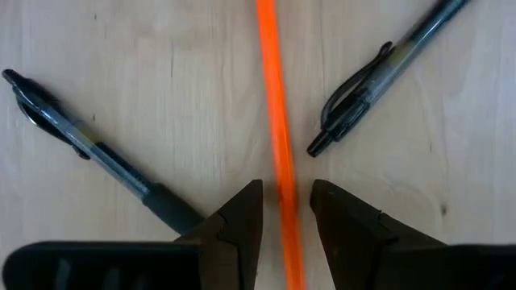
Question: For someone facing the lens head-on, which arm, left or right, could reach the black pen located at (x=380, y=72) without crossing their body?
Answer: Left.

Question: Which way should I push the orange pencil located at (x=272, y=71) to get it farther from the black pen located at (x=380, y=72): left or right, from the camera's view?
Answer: Left.

